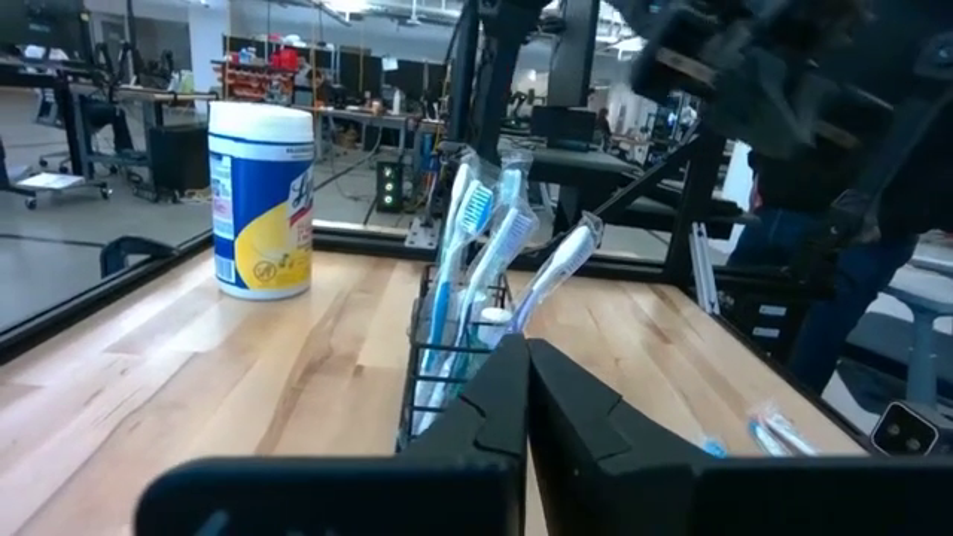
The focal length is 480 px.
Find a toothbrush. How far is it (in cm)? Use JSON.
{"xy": [577, 246], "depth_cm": 33.3}
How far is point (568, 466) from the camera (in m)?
0.07
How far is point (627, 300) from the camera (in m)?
0.78
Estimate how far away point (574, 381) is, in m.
0.08
